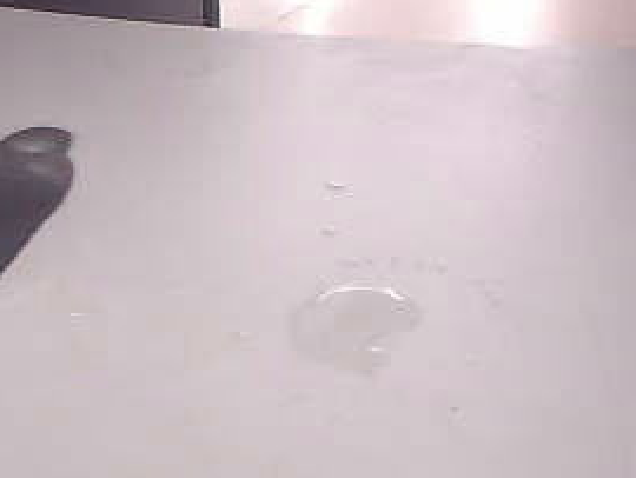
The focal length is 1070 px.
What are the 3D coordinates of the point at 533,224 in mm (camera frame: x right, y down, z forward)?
(93, -6, 460)

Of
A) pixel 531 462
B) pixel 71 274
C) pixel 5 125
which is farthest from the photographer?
pixel 5 125

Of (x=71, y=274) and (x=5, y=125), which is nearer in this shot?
(x=71, y=274)

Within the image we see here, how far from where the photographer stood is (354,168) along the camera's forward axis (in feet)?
1.659

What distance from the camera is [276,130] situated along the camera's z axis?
542 mm

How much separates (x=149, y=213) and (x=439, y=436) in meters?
0.183

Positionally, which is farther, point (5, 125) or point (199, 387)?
point (5, 125)

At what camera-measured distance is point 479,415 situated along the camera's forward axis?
0.351 m

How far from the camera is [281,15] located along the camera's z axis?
2.753 meters

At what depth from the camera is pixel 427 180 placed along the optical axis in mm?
497

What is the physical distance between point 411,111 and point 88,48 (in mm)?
207

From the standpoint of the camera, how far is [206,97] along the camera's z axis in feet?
1.893

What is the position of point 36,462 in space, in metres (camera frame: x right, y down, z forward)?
(-0.086, 0.068, 0.329)

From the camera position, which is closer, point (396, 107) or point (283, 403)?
point (283, 403)

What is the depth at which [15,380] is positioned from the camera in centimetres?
36.2

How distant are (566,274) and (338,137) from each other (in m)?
0.154

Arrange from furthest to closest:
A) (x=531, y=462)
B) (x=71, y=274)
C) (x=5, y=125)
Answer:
1. (x=5, y=125)
2. (x=71, y=274)
3. (x=531, y=462)

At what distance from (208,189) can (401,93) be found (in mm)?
153

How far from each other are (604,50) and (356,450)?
0.398 metres

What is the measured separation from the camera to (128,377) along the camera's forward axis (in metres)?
0.365

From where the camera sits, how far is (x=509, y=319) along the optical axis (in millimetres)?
400

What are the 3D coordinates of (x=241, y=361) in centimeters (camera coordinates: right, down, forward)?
(-2.7, 4.3, 37.4)

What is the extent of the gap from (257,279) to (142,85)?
210 millimetres
